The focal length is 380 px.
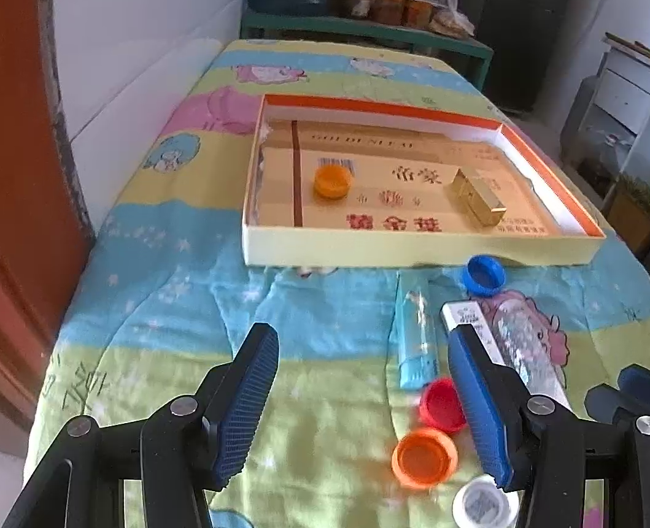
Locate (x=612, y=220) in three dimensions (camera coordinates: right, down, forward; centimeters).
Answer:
(111.4, -15.0, 116.4)

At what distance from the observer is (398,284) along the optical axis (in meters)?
0.236

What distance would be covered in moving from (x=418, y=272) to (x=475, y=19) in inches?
84.02

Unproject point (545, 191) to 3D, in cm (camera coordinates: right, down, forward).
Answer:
(23.2, -7.4, 34.6)

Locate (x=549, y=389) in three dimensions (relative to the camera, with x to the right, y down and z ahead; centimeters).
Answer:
(12.4, 7.4, 17.8)

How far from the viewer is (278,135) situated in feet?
1.205

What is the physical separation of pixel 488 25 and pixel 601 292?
207.7 cm

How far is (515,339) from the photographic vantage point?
0.204 m

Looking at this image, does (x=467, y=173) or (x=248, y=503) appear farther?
(x=467, y=173)

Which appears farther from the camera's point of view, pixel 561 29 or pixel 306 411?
pixel 561 29

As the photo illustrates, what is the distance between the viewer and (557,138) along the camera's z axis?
1894 millimetres

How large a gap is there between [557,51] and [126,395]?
8.934ft

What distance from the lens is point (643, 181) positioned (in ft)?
3.519

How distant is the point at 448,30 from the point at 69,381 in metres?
1.280

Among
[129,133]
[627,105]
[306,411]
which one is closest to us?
[306,411]

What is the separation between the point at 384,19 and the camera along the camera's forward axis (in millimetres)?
1004

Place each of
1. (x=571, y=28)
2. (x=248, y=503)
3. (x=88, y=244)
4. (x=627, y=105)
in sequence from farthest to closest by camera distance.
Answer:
(x=571, y=28) → (x=627, y=105) → (x=88, y=244) → (x=248, y=503)

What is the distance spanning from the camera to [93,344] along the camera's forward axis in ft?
0.612

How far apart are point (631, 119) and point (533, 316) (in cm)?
140.3

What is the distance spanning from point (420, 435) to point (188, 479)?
0.135 metres

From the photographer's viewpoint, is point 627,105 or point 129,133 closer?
point 129,133

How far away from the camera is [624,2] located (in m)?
1.233

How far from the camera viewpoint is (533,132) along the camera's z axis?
1.942 metres
